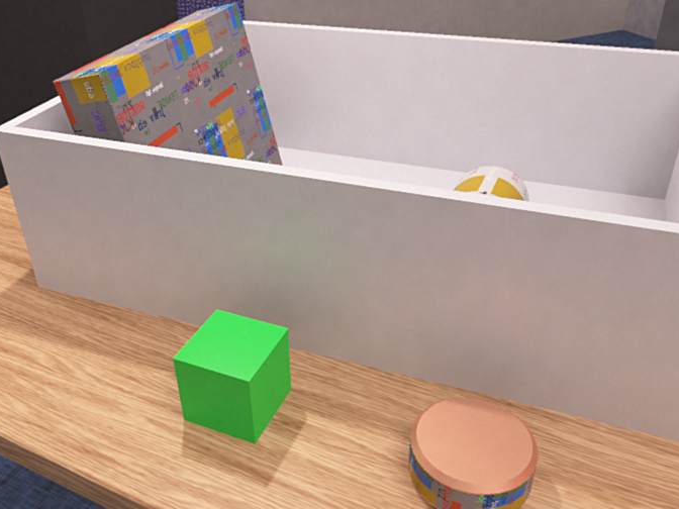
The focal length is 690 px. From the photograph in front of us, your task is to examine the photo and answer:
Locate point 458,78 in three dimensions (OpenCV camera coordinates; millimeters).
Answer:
(141, -210, 831)

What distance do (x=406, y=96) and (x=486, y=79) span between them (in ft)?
0.325

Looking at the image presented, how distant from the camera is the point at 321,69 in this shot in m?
0.882

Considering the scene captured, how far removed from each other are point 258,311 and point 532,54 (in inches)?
17.39

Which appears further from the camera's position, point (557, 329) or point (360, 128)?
point (360, 128)

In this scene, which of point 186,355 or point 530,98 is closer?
point 186,355

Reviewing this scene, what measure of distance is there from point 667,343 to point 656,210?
0.367 m

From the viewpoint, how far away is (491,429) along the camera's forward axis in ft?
1.582

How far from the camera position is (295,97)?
0.915 meters

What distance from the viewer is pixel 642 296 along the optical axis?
0.471 m

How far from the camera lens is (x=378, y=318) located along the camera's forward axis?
1.827 ft

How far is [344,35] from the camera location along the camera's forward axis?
0.850 m

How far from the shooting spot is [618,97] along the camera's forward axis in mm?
784

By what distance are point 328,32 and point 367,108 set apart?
0.346ft

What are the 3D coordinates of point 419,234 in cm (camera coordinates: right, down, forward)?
(5.8, -1.4, 50.3)

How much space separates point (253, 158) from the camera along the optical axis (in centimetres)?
81.2

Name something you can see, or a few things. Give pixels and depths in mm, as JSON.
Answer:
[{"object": "cube", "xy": [233, 375], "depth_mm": 485}, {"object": "can", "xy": [472, 455], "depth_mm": 462}]

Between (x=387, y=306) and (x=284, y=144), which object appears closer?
(x=387, y=306)
